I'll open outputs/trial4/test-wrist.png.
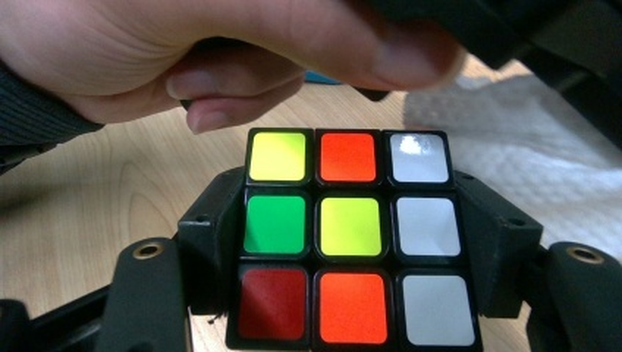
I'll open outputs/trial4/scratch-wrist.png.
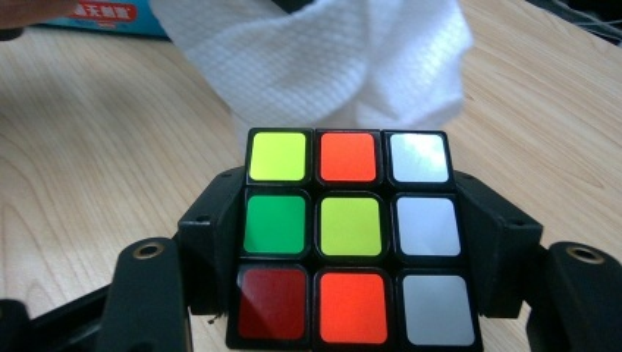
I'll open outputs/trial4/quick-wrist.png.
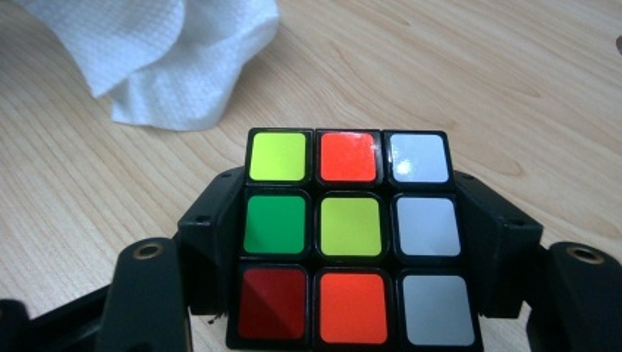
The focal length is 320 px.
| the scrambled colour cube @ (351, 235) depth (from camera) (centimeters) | 7 |
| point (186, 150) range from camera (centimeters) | 16 |
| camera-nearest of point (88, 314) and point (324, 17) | point (88, 314) |
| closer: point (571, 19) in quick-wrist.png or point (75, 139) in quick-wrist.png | point (75, 139) in quick-wrist.png |
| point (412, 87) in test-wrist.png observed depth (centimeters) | 7 |
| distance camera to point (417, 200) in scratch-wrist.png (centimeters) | 7 |
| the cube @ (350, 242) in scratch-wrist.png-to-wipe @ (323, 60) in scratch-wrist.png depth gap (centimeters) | 4 |
